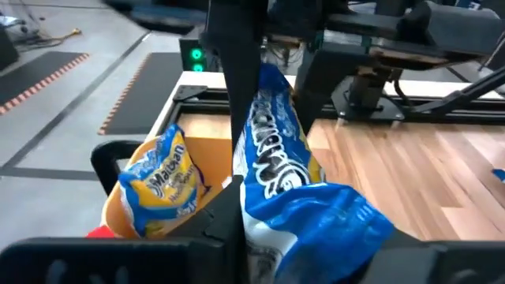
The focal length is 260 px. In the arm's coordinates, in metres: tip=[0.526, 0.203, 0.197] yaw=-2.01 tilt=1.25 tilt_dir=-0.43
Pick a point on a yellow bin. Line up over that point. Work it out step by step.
Yellow bin: at (209, 150)
Where the gripper would land: (277, 188)
Offset right in the image ≈ -0.074 m
Offset up in the image ≈ 0.196 m
Image right, in the arm's axes = (cos(yaw), sin(yaw)) = (cos(-2.01), sin(-2.01)) = (-0.425, -0.905)
Image up, in the arm's axes = (-sin(yaw), cos(yaw)) = (0.905, -0.425)
Move = offset right · image right + offset up · image up = -0.074 · (-0.425, -0.905) + 0.196 · (0.905, -0.425) = (0.209, -0.016) m
Target = tip + move = (0.526, 0.203) + (0.209, -0.016) = (0.735, 0.187) m
Length of the move = √(0.209² + (-0.016)²) = 0.210 m
Already lined up (within 0.02 m)? 0.210 ≥ 0.02, so no
